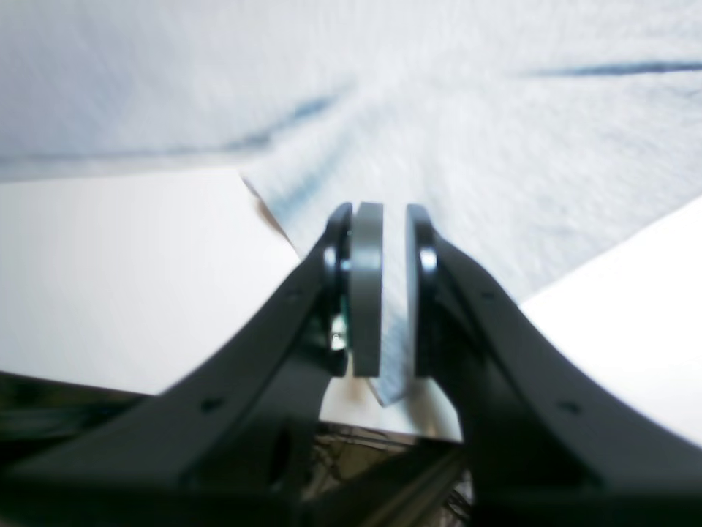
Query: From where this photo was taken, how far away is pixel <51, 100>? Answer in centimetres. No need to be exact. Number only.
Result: 33
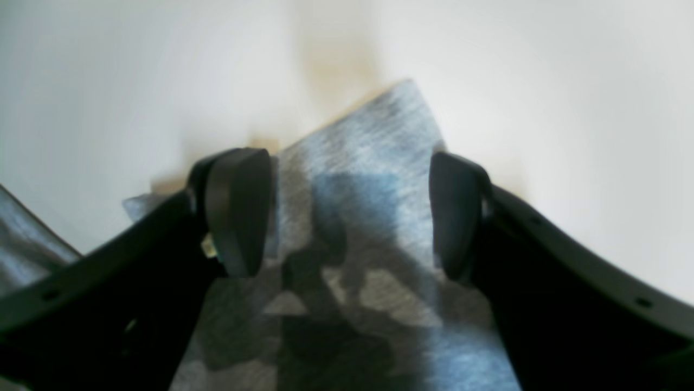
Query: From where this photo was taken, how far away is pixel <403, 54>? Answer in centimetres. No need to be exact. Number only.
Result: 12
